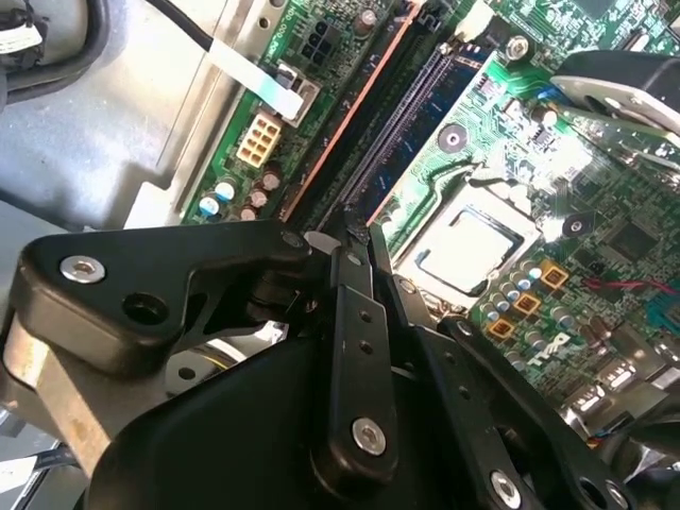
Let me know whether the silver square processor near x=468, y=248 is farther from the camera than 4in.
Answer: yes
How far are the surface at x=296, y=449 and the surface at x=313, y=439 from each other? Measure in inches.
Answer: approx 0.1in
As seen in the photo, which lies farther from the camera: the surface at x=296, y=449 or the surface at x=146, y=213?
Answer: The surface at x=146, y=213 is the more distant one.
